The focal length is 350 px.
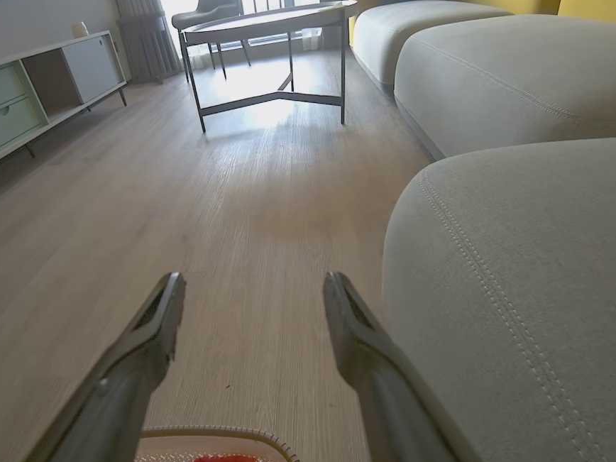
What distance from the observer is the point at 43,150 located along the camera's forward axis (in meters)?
1.787

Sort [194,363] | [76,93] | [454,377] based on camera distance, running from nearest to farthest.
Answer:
[454,377] → [194,363] → [76,93]

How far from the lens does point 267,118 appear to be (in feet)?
5.761

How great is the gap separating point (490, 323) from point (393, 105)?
158.0cm

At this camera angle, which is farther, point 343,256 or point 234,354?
point 343,256

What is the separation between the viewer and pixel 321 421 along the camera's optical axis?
0.545 metres

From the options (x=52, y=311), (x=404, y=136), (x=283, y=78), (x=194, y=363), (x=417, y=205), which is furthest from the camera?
(x=283, y=78)

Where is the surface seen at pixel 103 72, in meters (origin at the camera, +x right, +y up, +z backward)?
(-1.333, 1.047, -2.082)

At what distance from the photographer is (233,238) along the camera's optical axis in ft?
3.135

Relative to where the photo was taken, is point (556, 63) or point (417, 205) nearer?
point (417, 205)

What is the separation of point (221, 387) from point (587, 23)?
3.815ft

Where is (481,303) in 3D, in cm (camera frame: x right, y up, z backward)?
(14.1, -6.0, -31.5)

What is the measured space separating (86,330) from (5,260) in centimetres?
53.6

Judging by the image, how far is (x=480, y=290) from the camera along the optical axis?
321 millimetres

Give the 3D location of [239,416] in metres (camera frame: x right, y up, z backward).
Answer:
(-0.110, -0.298, -0.553)

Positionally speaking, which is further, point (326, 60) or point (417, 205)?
point (326, 60)

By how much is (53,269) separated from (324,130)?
3.829ft

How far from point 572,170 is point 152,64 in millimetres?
3423

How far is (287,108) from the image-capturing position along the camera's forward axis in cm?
185.4

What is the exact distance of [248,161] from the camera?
1358mm

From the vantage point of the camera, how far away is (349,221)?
0.975 metres

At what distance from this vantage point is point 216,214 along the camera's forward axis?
1065 mm

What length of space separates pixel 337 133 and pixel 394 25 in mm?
599
